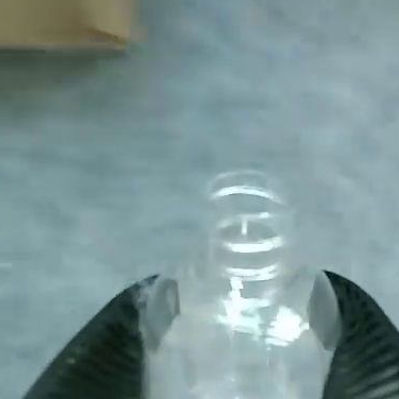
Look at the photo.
What's the depth of pixel x=309, y=12 in this frame? I need it in m. Reply in plain English.
The camera sees pixel x=309, y=12 at a depth of 0.185 meters.
Which is farther away in this picture, pixel x=28, y=252 or pixel x=229, y=16? Reply in plain English.
Of pixel x=28, y=252 and pixel x=229, y=16, the one farther from the camera is pixel x=28, y=252.
Which is nearer to us in this shot, pixel x=204, y=13 or pixel x=24, y=324? Reply in plain English.
Of pixel x=204, y=13 and pixel x=24, y=324, the lower depth value goes to pixel x=204, y=13.
What's the distance to pixel x=39, y=269 from the camera position? I need it in m. Reply in plain English.
By my estimate, pixel x=39, y=269 is 0.218 meters from the camera.
Quick one: depth of pixel x=176, y=244? I need it in m. Reply in plain English.
The camera is separated from pixel x=176, y=244 by 0.212 meters.
